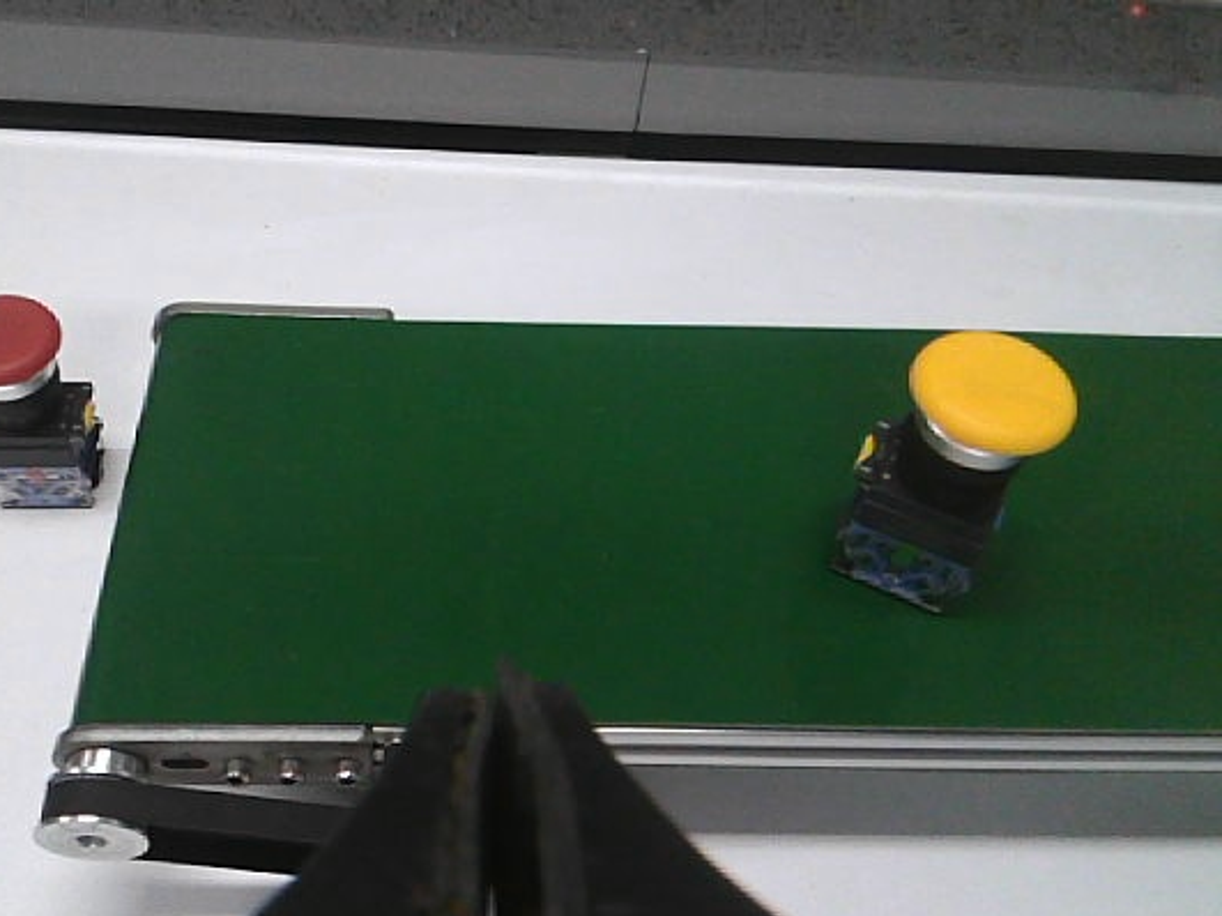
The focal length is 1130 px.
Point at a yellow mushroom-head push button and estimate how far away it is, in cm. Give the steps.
Pixel: (995, 401)
Opposite edges: (881, 587), (1023, 342)
Size in pixels = sqrt((1023 - 881)^2 + (587 - 342)^2) = 283 px
Physical size ≈ 7.6 cm
Depth = focal length * physical size / size in pixels = 1130 * 7.6 / 283 = 30.3 cm
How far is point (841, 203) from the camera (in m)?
0.54
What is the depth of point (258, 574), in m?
0.32
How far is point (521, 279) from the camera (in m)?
0.50
